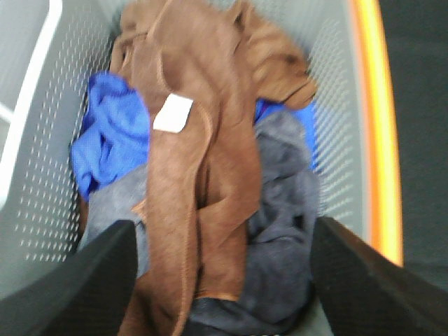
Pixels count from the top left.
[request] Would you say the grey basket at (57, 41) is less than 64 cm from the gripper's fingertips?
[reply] Yes.
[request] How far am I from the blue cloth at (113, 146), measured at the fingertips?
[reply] 25.1 cm.
